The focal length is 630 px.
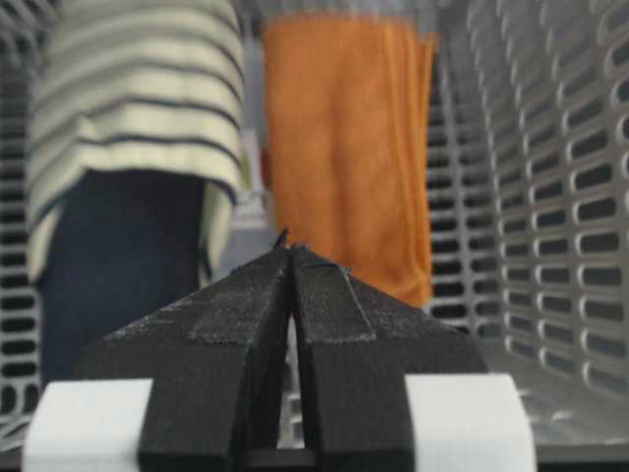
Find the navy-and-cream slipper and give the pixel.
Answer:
(128, 147)

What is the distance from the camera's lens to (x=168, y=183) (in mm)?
303

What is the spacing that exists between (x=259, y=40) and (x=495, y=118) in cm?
14.3

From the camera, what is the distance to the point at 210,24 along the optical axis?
305mm

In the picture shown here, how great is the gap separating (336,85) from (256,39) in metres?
0.07

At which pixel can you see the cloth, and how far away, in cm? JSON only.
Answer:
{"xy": [345, 147], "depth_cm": 30.6}

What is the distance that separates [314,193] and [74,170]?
4.40 inches

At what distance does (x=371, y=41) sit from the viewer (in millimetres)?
311

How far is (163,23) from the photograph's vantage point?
11.63 inches

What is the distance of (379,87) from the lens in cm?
30.9

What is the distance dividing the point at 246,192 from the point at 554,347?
182 millimetres

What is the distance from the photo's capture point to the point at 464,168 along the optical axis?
1.285 feet

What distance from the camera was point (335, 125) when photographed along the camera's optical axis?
0.31 metres

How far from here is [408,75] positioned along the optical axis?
0.31 meters

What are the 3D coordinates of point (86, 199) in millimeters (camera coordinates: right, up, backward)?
(-103, 16, -297)

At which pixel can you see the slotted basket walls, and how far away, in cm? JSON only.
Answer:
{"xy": [550, 196], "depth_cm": 31.9}

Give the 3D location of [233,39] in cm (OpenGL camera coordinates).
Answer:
(-3.6, 9.8, -31.8)
